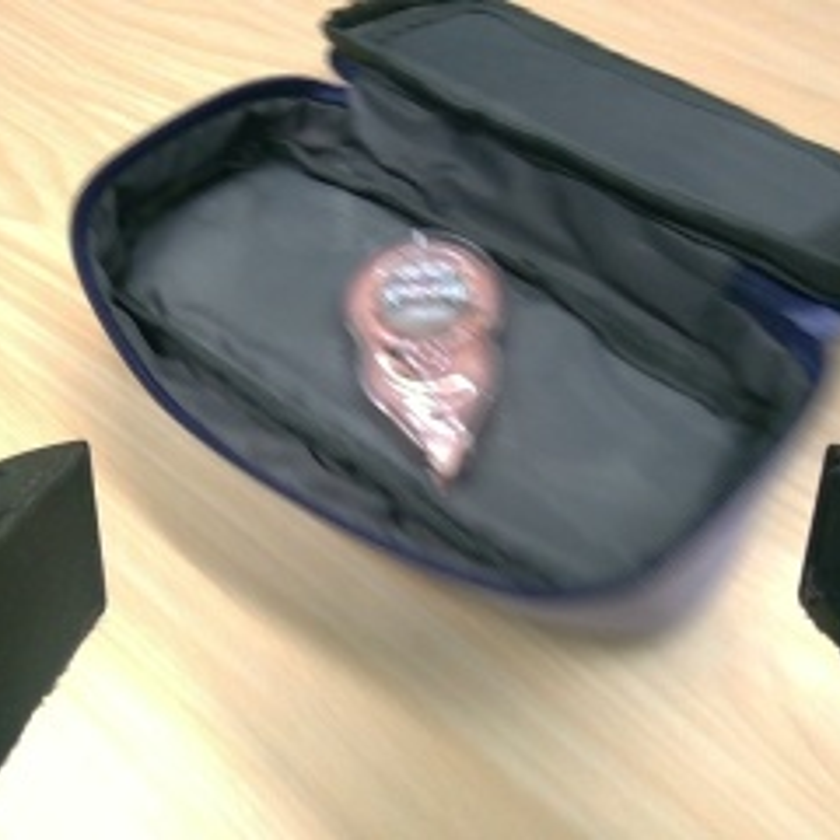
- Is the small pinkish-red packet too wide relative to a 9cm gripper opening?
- Nope.
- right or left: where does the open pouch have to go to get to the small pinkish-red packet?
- Left.
